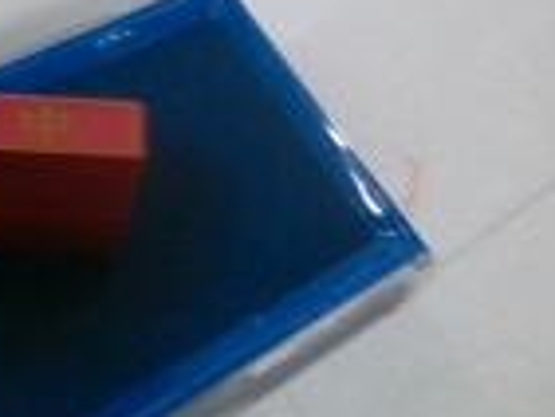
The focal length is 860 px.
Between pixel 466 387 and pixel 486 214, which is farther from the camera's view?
pixel 486 214

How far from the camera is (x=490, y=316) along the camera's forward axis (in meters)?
0.205

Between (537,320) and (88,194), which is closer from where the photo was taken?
(88,194)

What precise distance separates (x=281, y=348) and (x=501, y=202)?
0.078 metres

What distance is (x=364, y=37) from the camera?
0.760 ft

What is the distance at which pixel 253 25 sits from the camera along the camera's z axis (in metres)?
0.202

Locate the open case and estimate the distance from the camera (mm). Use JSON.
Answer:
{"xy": [320, 127], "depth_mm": 196}

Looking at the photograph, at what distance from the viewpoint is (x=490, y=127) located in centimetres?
22.9

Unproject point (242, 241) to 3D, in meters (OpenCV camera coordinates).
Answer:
(-0.008, 0.007, 0.180)

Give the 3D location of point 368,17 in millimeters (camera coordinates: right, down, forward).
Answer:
(24, -53, 235)

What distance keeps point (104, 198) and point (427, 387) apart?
3.45 inches

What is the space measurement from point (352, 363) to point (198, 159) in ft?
0.185

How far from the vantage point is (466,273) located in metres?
0.208

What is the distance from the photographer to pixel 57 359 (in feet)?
0.524

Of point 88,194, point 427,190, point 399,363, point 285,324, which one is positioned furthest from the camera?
point 427,190

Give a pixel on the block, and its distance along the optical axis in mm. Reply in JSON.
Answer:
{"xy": [41, 171], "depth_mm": 140}

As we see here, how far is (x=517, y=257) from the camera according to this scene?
0.214m

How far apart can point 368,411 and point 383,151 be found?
0.215ft

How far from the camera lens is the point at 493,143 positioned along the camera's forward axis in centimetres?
22.7
